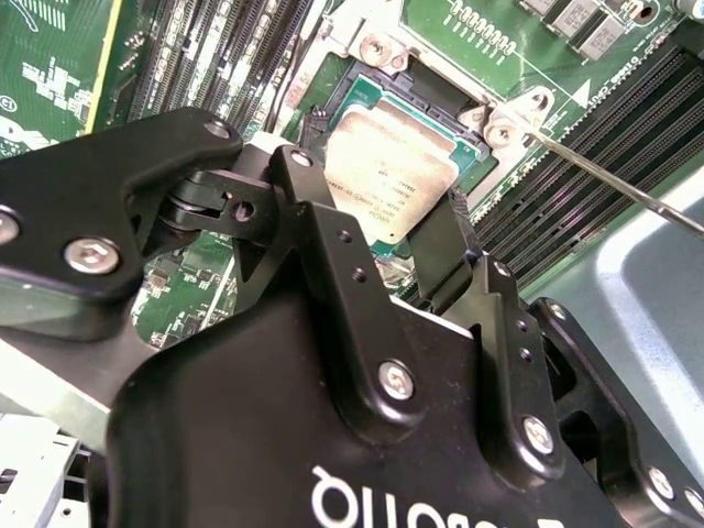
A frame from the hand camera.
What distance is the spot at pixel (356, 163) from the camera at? From where the picture was taken, the spot at pixel (356, 163) is about 13.9 cm away.
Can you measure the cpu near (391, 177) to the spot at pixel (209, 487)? A string stretched from the cpu near (391, 177) to the spot at pixel (209, 487) would measure 11.1 cm.
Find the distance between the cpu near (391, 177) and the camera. As far as I can tell, the cpu near (391, 177) is 14.2 cm from the camera.
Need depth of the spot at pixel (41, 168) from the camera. Relative to the camera, the spot at pixel (41, 168) sits at a depth of 7.1 cm.
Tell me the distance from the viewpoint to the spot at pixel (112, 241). The camera sees the spot at pixel (112, 241) at a depth of 6.7 cm.
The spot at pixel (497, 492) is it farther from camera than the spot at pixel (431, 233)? nope
